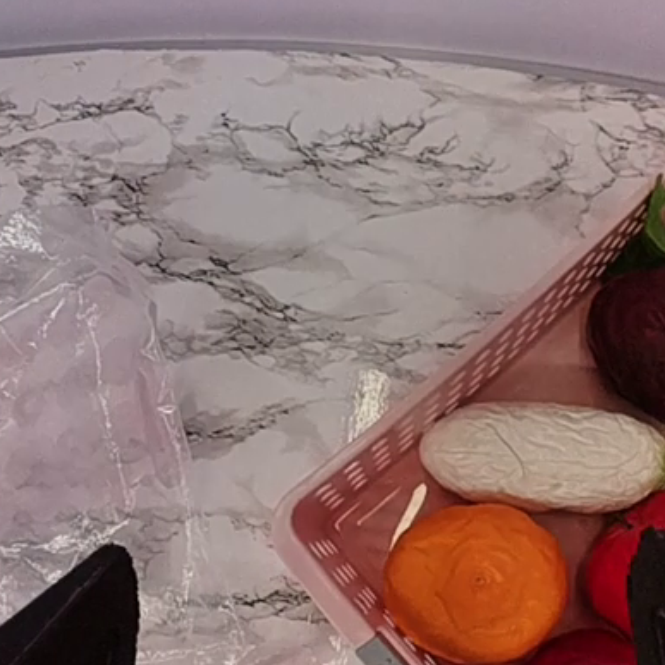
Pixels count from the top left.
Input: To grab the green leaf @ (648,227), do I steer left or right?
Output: right
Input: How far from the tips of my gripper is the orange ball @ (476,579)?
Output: 0.153 m
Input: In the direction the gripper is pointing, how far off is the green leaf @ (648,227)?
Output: 0.211 m
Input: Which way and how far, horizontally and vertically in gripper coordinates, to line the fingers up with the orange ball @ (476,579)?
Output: 0.043 m to the right / 0.120 m down
